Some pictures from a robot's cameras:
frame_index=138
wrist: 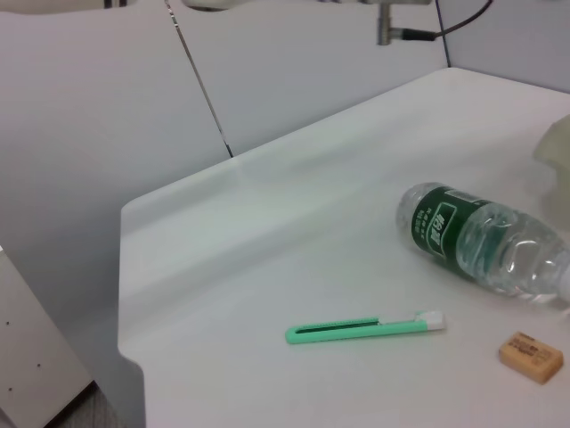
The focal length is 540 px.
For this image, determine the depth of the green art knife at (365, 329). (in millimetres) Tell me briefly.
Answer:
Roughly 413 millimetres from the viewpoint.
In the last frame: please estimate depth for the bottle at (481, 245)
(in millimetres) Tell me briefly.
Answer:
I'd estimate 398 millimetres.
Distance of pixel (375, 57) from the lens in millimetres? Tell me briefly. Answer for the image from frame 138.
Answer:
I'd say 894 millimetres.
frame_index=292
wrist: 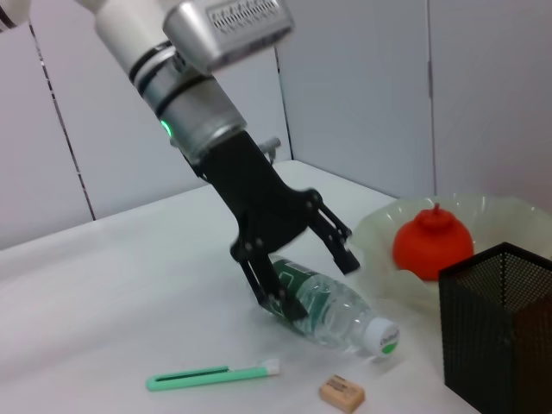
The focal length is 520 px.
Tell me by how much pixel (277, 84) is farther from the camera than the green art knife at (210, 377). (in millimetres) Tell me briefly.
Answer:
Around 531 millimetres deeper.
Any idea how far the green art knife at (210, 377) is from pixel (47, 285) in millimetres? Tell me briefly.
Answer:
Estimated: 349 millimetres.
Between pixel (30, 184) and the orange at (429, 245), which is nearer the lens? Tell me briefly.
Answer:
The orange at (429, 245) sits closer.
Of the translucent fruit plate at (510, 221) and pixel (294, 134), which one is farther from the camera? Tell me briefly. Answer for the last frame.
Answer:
The farther one is pixel (294, 134).
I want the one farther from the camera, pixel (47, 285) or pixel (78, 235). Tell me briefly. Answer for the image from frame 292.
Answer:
Probably pixel (78, 235).
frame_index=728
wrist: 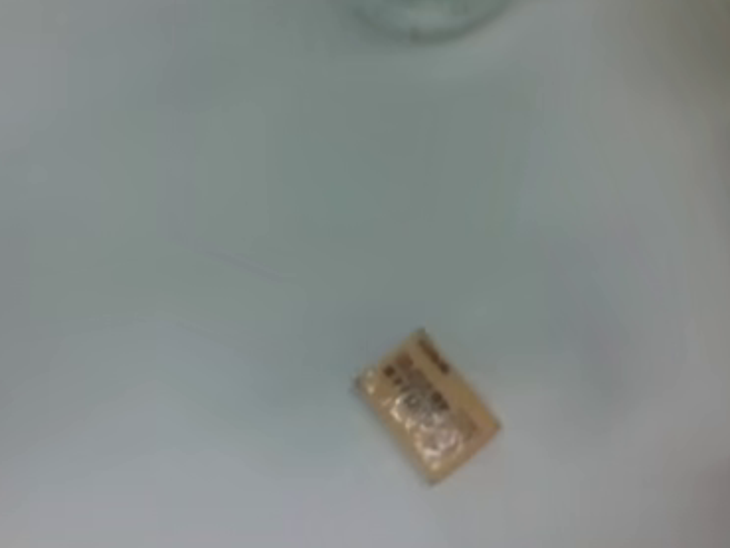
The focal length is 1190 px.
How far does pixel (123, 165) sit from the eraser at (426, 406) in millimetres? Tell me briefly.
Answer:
Best guess: 107 millimetres.
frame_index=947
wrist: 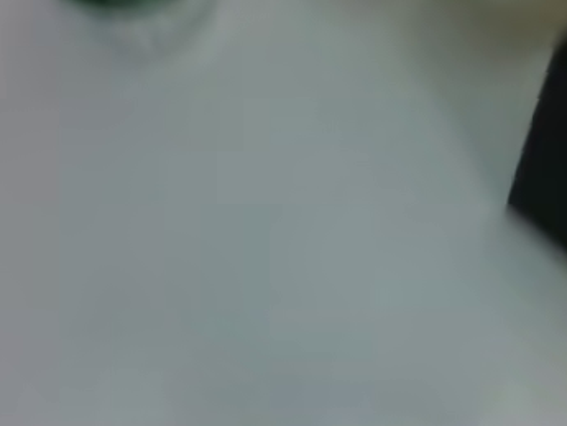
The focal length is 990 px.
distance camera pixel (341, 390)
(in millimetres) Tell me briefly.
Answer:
Roughly 335 millimetres.
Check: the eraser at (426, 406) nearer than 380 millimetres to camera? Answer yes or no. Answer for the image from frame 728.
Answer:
yes
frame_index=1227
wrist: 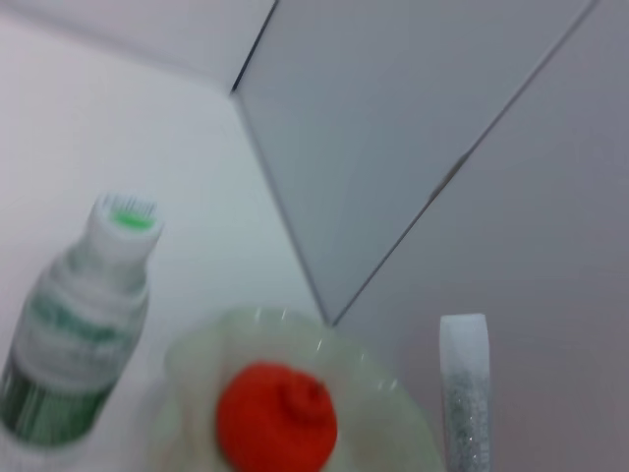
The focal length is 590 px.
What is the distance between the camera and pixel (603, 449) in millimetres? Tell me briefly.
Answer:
Somewhere near 344 millimetres.
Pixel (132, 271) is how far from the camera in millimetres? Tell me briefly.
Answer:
Close to 286 millimetres.
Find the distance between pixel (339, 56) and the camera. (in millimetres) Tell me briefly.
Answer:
Roughly 618 millimetres.
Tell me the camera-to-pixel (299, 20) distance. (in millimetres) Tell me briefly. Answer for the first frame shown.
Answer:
The camera is 838 millimetres from pixel (299, 20).
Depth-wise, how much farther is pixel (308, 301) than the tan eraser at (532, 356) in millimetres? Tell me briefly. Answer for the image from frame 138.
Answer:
That's about 142 millimetres.
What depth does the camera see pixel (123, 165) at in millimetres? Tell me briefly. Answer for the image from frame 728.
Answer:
Roughly 326 millimetres from the viewpoint.
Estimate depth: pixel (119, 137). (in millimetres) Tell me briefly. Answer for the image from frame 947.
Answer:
Around 384 millimetres.
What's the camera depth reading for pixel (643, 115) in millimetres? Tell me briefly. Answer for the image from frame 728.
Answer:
338 millimetres, roughly.
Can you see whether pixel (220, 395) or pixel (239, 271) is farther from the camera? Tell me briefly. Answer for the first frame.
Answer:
Farther: pixel (239, 271)
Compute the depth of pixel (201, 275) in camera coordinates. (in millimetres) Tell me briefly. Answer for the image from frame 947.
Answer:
Roughly 357 millimetres.
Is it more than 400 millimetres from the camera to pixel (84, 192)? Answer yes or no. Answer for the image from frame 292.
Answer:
yes
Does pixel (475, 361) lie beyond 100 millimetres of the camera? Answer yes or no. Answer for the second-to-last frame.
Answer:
yes
